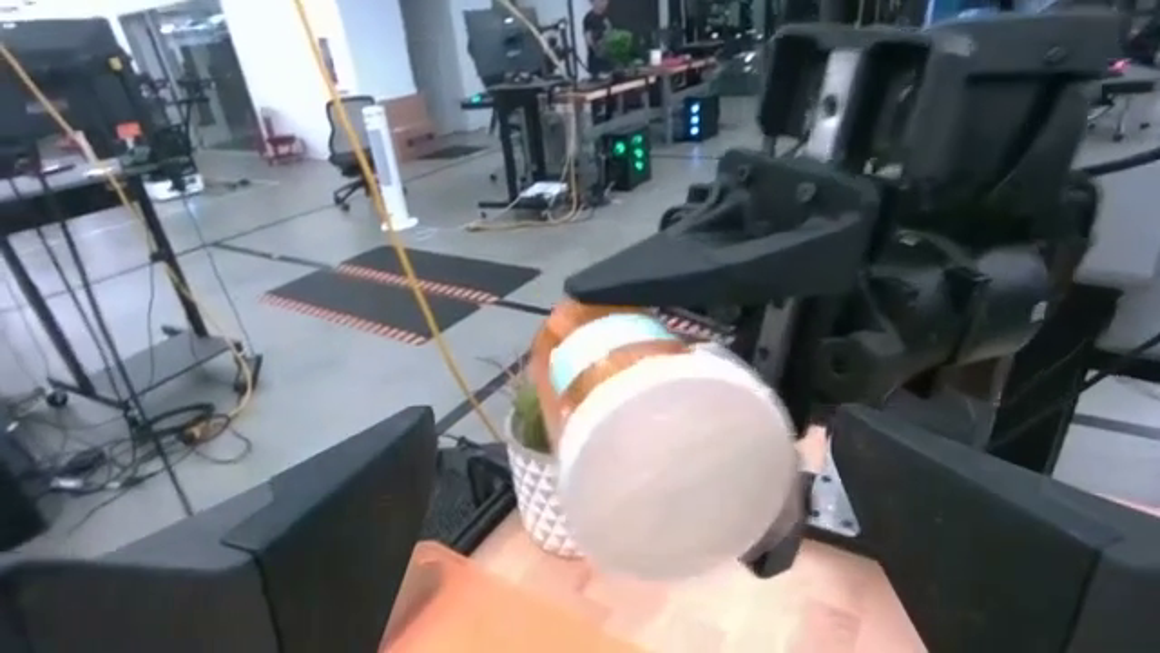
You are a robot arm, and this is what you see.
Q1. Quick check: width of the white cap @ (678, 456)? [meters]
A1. 0.042 m

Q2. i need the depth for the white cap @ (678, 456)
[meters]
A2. 0.104 m

